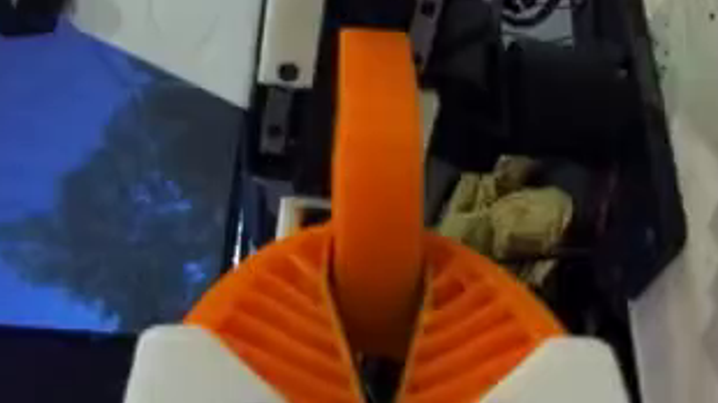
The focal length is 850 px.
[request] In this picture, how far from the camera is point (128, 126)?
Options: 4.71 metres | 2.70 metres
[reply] 2.70 metres
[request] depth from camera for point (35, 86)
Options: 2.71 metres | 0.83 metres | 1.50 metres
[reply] 2.71 metres
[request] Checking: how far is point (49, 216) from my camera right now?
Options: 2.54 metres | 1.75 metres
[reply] 2.54 metres
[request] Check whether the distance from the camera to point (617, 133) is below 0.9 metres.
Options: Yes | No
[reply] Yes
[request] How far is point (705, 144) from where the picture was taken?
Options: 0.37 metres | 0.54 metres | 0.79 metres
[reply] 0.37 metres
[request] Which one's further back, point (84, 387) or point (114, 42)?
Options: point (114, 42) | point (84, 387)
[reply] point (84, 387)
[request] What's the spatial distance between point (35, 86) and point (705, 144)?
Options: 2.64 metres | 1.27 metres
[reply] 2.64 metres
